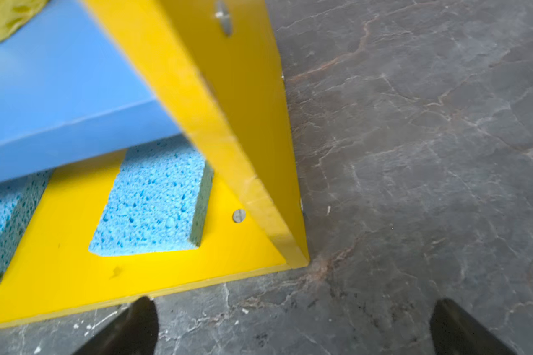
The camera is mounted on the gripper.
> How far in front of the tool tip does the blue sponge at (x=152, y=218) sit along the gripper's axis, ignoring sideways offset in centimeters? Reply in plain English.
8.8 centimeters.
> What translation, sideways and vertical only, points the jaws at the blue board at (x=29, y=104) in centimeters? Reply in plain English.
Jog 7.4 centimeters left and 6.4 centimeters up.
> My fingers vs the blue sponge at (x=152, y=218): how far apart, left to right in centimeters? Reply in plain English.
From here, 10.0 centimeters left.
> What is the forward (approach-axis) distance from the jaw tips to the blue board at (x=29, y=104) in centimeters? Reply in plain English.
1.1 centimeters from the fingertips.
